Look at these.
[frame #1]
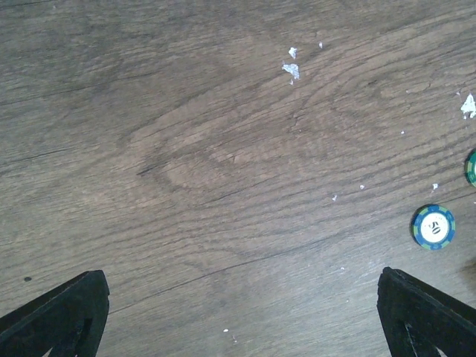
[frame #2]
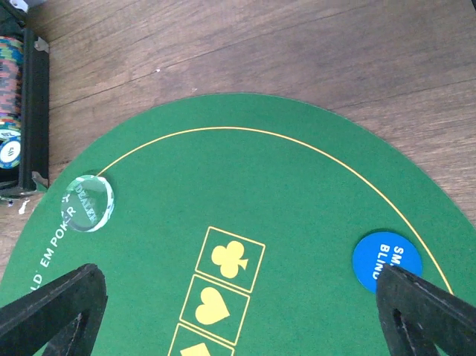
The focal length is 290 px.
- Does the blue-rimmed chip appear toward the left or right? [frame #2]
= left
